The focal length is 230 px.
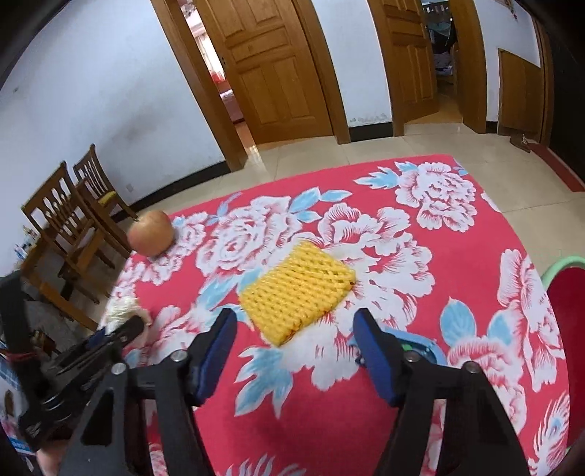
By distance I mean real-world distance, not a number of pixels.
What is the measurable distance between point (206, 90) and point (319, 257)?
5.567 ft

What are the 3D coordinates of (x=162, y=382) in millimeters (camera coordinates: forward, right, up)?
(60, -46, -45)

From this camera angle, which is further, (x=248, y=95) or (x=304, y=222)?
(x=248, y=95)

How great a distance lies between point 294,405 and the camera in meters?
0.128

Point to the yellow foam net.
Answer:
[298, 289]

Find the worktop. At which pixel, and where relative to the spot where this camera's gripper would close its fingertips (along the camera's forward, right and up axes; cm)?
(457, 311), offset (0.3, 12.3, -0.7)

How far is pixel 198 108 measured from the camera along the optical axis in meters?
1.284

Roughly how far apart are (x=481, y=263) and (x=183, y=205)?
188.7cm

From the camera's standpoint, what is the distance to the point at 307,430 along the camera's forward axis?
4.49 inches

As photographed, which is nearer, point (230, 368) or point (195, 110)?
point (230, 368)

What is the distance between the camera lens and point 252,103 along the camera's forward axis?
1.631 meters

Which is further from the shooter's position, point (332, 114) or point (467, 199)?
point (332, 114)

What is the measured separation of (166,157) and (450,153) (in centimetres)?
221.8

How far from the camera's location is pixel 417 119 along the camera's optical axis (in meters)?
1.598

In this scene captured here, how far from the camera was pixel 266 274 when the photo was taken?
0.187 metres

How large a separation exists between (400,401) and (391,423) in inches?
2.84

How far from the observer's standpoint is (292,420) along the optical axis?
12.1 cm

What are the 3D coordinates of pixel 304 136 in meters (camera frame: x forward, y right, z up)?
(1.768, 0.096, 1.030)

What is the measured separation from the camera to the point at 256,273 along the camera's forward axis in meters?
0.215
